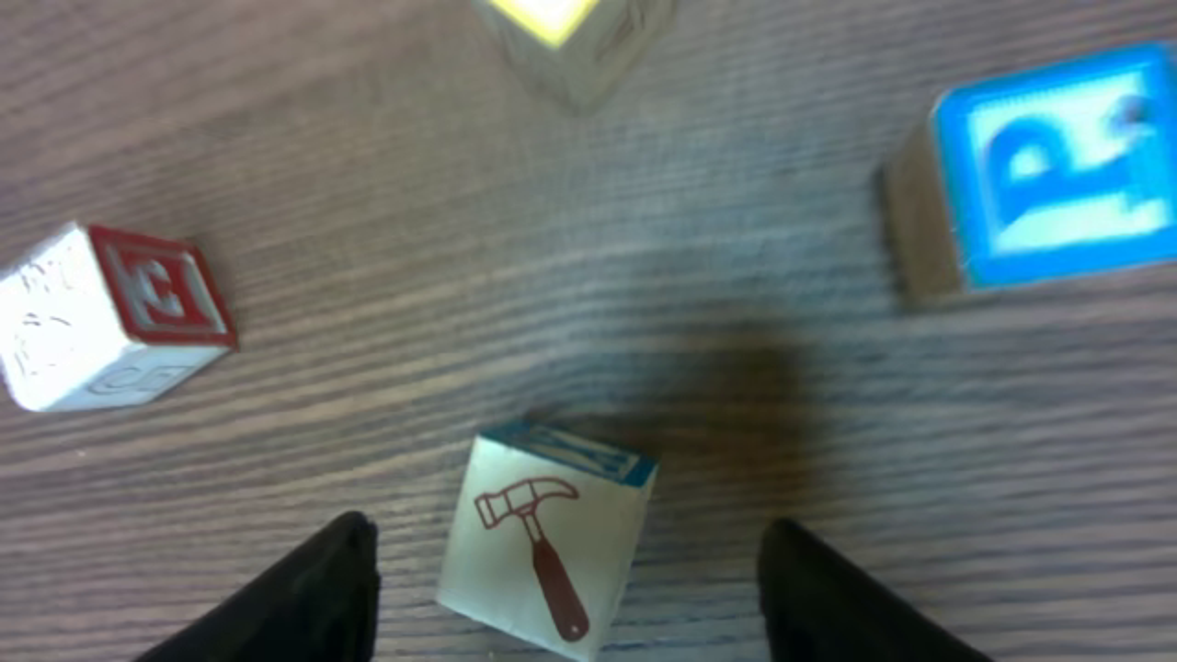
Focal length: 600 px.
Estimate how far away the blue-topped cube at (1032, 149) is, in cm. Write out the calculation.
Physical size ~ 3.0 cm
Opposite edges: (1019, 75), (1055, 276)
Size in the image = sqrt((1055 - 1019)**2 + (276 - 75)**2) = 204 px
Depth = focal length * physical size / size in the image = 600 * 3.0 / 204 = 8.8 cm
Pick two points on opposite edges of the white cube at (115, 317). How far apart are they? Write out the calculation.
Physical size ~ 4.2 cm
Opposite edges: (110, 229), (122, 406)
Size in the image = sqrt((122 - 110)**2 + (406 - 229)**2) = 177 px
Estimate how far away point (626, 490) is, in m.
0.10
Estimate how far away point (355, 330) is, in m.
0.14
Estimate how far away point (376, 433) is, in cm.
13.9
